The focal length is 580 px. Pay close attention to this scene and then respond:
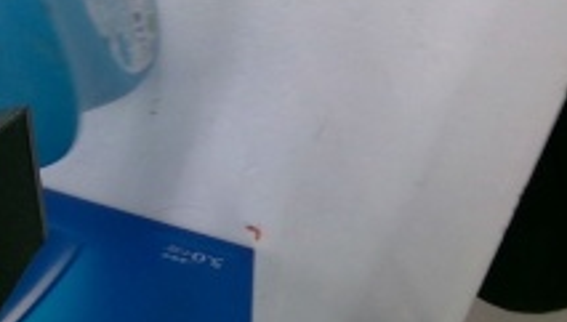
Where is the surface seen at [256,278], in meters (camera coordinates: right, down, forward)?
(-0.017, 0.072, 0.367)

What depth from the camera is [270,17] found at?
31.3cm

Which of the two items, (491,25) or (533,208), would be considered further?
(533,208)

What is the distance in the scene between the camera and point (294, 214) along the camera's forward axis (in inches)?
13.91

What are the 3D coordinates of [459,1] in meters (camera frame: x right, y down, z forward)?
(0.096, -0.088, 0.315)

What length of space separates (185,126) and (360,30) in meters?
0.113

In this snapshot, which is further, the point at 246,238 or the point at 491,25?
the point at 246,238

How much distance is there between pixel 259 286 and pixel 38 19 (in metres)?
0.251

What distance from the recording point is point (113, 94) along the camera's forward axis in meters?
0.238

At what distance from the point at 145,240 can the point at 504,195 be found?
21.4 cm

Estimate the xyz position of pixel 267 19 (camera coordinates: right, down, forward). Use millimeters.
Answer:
(-9, -78, 314)

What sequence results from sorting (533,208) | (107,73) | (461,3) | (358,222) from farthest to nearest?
(533,208), (358,222), (461,3), (107,73)

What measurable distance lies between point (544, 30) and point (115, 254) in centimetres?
26.4

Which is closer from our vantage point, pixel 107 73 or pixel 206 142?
pixel 107 73

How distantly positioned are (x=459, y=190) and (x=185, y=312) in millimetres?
178

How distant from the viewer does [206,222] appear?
1.155 feet

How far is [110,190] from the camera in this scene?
0.343m

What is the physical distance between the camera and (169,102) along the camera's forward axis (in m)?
0.326

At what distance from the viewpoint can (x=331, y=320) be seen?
37.9 cm

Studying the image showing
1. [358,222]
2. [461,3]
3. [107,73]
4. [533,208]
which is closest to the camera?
[107,73]

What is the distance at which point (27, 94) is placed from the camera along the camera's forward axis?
155mm

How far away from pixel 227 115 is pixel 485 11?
0.155m

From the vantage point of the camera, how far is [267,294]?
371 mm
